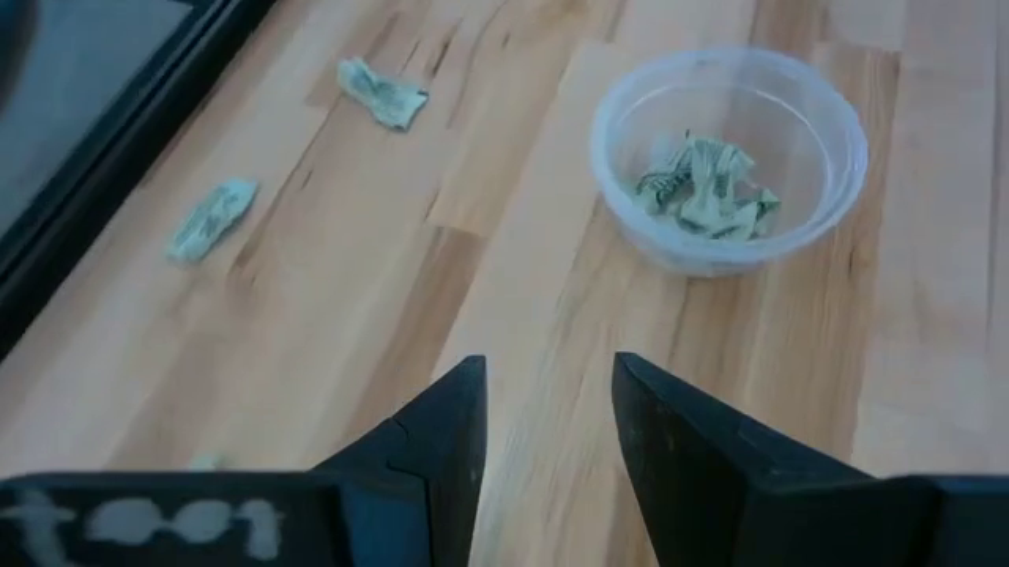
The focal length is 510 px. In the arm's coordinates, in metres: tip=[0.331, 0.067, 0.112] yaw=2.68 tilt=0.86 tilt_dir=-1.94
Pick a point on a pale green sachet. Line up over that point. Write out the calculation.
Pale green sachet: at (394, 100)
Where the gripper would land: (562, 469)
Offset right in the image ~ -0.089 m
Offset up in the image ~ 0.209 m
Image right, in the arm's axes = (cos(yaw), sin(yaw)) = (cos(2.68), sin(2.68)) = (-0.895, 0.445)
Image up, in the arm's axes = (-sin(yaw), cos(yaw)) = (-0.445, -0.895)
Move = offset right * image right + offset up * image up = -0.089 * (-0.895, 0.445) + 0.209 * (-0.445, -0.895) = (-0.013, -0.227) m
Target = tip + move = (0.331, 0.067) + (-0.013, -0.227) = (0.318, -0.160) m
Length of the move = sqrt((-0.013)**2 + (-0.227)**2) = 0.227 m
Already lined up (within 0.02 m)? 0.227 >= 0.02, so no
